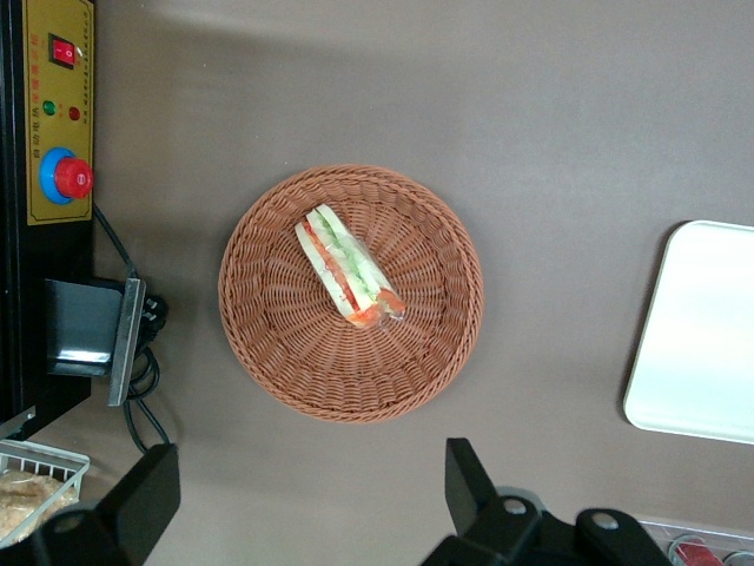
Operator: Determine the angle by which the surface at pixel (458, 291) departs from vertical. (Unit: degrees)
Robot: About 27°
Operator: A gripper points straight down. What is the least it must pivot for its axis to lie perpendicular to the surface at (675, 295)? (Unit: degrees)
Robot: About 1°
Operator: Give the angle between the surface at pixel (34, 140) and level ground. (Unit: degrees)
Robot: About 88°
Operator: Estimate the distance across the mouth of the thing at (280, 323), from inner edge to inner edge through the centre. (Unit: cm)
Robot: About 27cm
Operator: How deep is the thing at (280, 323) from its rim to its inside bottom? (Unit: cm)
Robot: About 4cm
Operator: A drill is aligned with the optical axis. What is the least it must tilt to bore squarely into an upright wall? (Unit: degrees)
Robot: About 79°
